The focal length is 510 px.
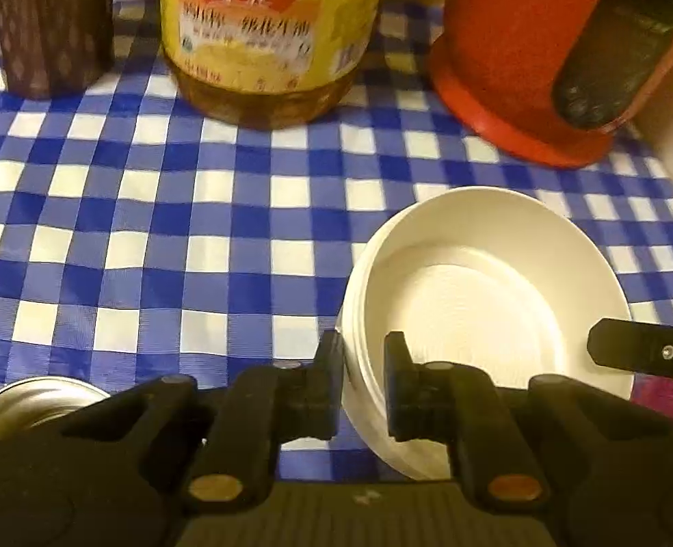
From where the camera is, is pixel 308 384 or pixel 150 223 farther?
pixel 150 223

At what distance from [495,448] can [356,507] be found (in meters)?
0.025

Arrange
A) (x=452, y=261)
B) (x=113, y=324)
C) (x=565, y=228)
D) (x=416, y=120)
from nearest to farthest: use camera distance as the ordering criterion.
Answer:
(x=565, y=228), (x=452, y=261), (x=113, y=324), (x=416, y=120)

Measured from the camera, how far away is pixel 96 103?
37.3cm

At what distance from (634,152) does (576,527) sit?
52.5cm

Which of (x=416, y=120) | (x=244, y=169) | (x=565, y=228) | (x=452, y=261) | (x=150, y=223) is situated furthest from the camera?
(x=416, y=120)

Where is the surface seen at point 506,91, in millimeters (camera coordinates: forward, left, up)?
(379, -138, 146)

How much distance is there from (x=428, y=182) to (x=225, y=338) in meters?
0.199

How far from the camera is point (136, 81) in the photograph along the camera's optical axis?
1.295 ft

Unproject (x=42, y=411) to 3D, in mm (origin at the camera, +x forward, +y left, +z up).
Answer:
(218, 146, -72)

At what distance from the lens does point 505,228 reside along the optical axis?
0.201 meters

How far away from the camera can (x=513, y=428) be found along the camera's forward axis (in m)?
0.079

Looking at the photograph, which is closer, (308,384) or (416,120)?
(308,384)

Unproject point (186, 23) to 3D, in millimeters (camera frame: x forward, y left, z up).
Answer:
(309, 106, 168)

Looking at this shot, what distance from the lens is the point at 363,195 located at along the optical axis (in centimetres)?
37.1

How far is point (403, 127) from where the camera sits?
1.368 ft

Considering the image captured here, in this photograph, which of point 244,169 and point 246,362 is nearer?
point 246,362

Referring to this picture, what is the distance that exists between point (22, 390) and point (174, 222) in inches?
6.21

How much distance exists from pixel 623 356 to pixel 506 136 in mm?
295

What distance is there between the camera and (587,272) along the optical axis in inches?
7.52

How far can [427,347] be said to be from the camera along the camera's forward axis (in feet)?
0.657

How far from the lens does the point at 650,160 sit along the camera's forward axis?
0.465 metres

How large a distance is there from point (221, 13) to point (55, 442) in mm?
294
